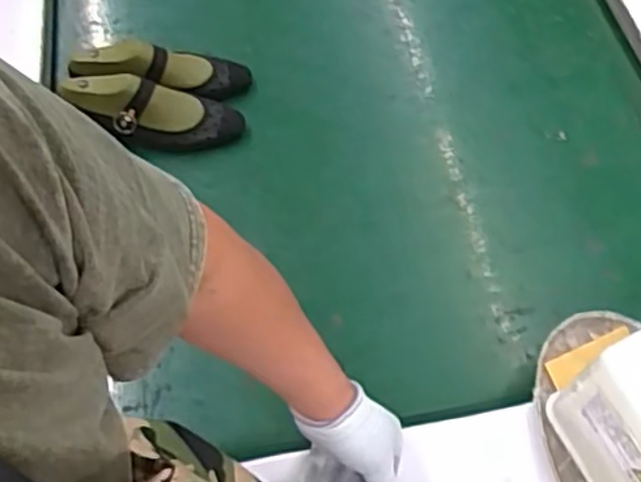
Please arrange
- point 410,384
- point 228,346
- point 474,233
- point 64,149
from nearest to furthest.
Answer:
1. point 64,149
2. point 228,346
3. point 410,384
4. point 474,233

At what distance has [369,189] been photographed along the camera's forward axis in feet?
3.123

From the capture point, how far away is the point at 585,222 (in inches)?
36.54

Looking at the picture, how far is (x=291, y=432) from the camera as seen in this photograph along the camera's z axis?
32.02 inches

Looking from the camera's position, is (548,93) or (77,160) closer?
(77,160)

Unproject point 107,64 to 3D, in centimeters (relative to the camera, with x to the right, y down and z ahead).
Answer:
(-27.8, -23.2, 95.3)

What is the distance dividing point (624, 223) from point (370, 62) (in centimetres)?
42.0

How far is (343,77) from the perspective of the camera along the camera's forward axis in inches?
41.77

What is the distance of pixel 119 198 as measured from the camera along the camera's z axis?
326mm

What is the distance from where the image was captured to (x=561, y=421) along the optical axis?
2.386 ft

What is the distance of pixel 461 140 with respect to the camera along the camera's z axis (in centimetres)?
99.7

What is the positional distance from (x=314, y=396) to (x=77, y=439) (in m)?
0.366

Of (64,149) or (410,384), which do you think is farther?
(410,384)

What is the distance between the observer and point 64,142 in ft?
0.978

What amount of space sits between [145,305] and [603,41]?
0.932 meters

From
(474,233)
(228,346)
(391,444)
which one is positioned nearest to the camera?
(228,346)

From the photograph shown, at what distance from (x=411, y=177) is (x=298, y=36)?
1.022 feet

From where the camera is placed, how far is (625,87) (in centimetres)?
101.6

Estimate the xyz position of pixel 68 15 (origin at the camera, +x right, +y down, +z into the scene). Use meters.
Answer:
(-0.391, -0.353, 1.126)

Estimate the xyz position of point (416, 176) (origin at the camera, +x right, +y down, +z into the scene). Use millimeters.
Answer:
(128, -87, 960)

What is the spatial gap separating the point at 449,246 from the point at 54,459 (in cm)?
67.8

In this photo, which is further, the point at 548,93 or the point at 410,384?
the point at 548,93
